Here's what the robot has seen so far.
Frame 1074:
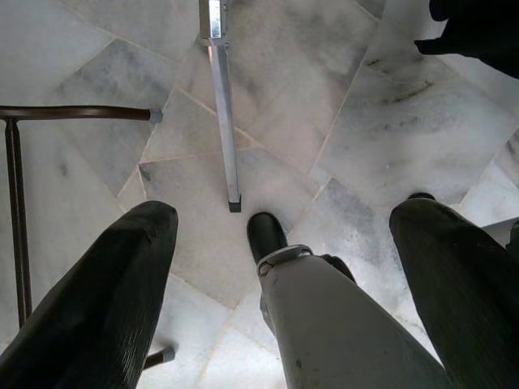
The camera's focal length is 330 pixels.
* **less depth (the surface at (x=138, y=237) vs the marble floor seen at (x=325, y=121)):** The surface at (x=138, y=237)
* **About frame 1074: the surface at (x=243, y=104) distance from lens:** 61.0 centimeters
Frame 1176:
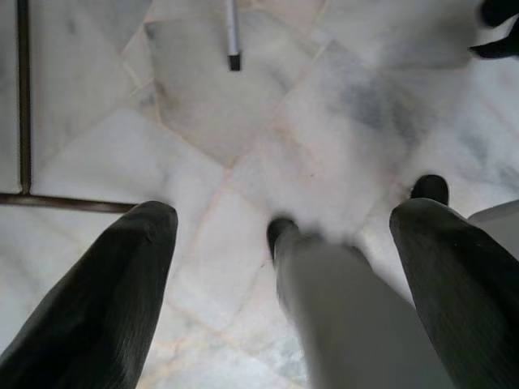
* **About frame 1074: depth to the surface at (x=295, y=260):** 26.3 centimeters
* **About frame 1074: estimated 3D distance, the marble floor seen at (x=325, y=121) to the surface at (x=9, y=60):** 59.8 centimeters
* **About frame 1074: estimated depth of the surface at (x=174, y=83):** 60.5 centimeters
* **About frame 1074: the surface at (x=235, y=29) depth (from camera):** 60.6 centimeters
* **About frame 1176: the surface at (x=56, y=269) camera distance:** 62.7 centimeters
